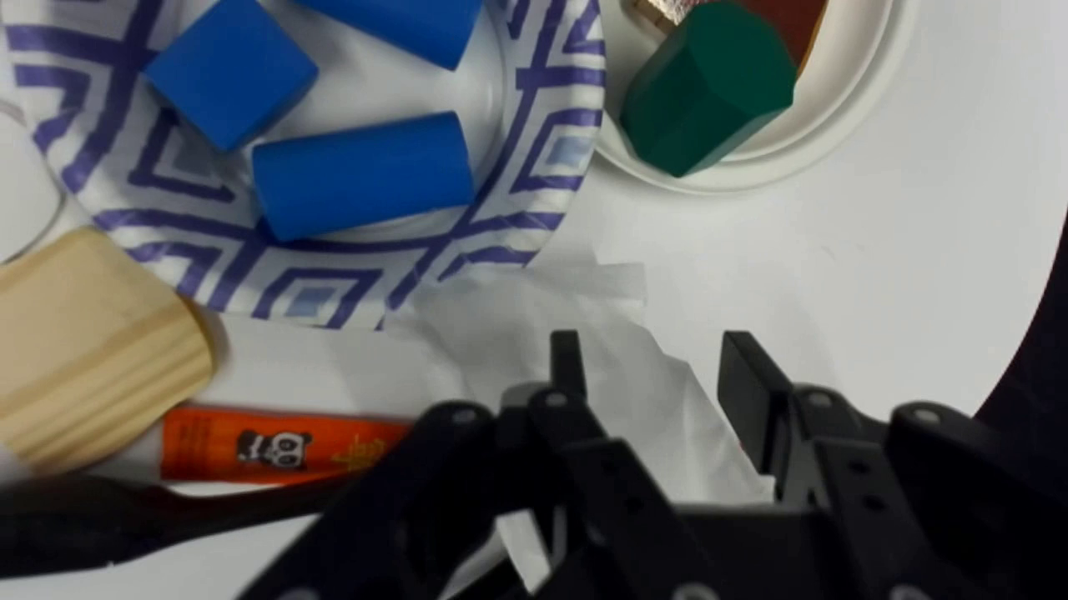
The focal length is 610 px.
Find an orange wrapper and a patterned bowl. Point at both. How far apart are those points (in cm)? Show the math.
Orange wrapper: pixel (239, 447), depth ≈ 21.0 cm
Patterned bowl: pixel (164, 194), depth ≈ 16.9 cm
Gap across the image ≈ 7.9 cm
Depth gap = 21.0 - 16.9 = 4.1 cm
Distance = sqrt(gap across the image^2 + depth gap^2) = sqrt(7.9^2 + 4.1^2) = 8.9 cm
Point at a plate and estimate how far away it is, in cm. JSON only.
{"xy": [865, 32], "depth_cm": 22.5}
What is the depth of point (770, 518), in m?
0.094
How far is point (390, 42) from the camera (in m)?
0.181
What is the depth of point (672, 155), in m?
0.203
